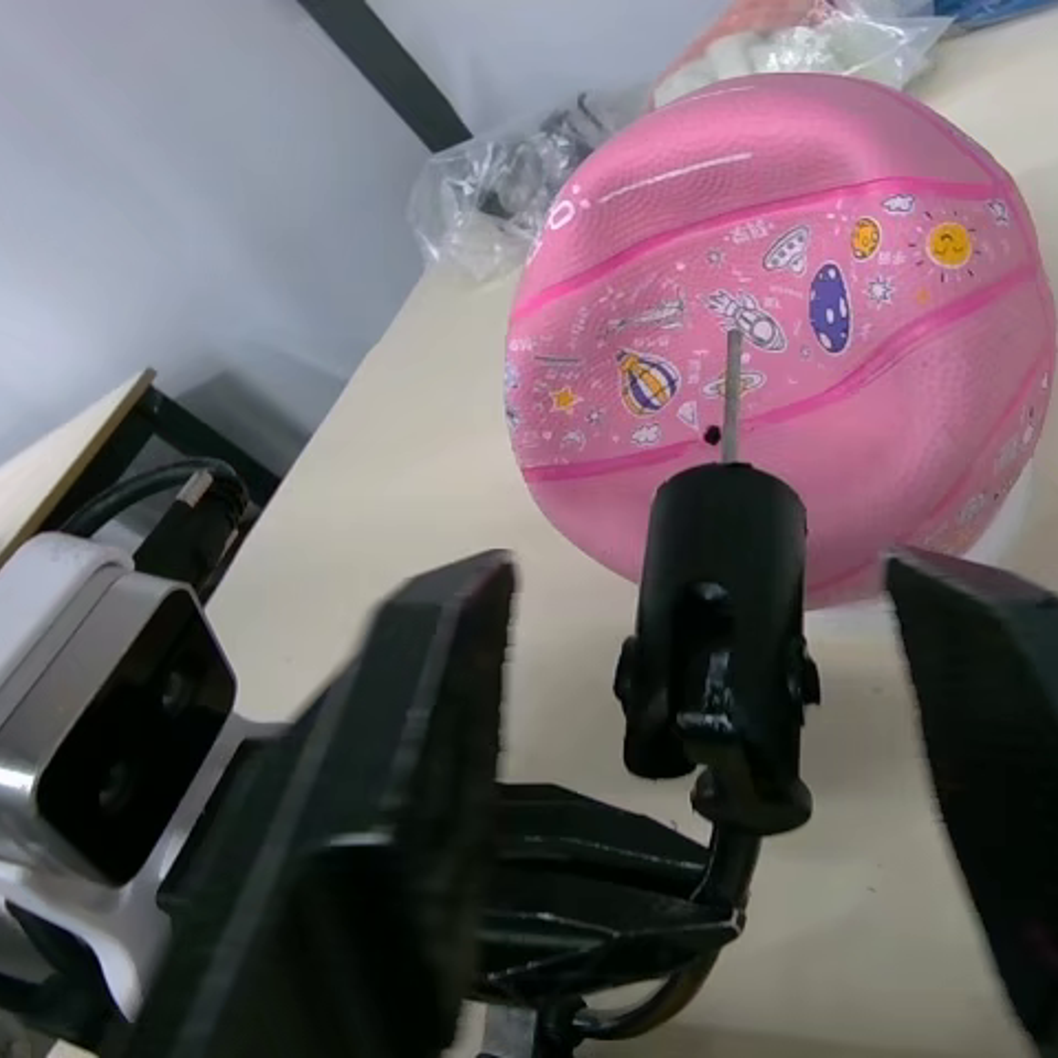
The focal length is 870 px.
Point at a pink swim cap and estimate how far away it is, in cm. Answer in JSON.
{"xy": [816, 214], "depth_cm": 23.0}
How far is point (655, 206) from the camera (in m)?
0.247
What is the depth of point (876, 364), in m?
0.221
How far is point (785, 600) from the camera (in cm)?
9.5
